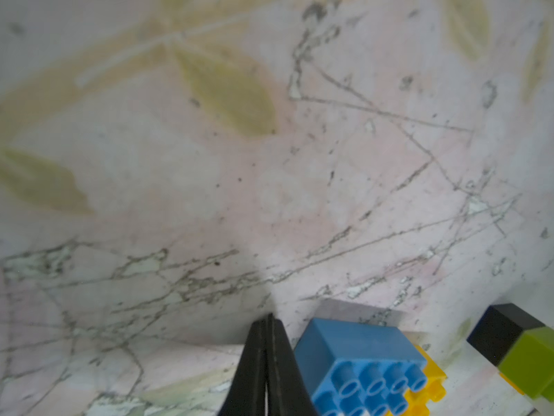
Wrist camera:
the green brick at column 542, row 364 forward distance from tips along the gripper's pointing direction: 1.8 cm.
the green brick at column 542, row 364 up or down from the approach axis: Down.
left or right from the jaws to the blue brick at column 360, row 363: Right.
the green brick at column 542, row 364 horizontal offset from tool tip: 16.1 cm to the right.
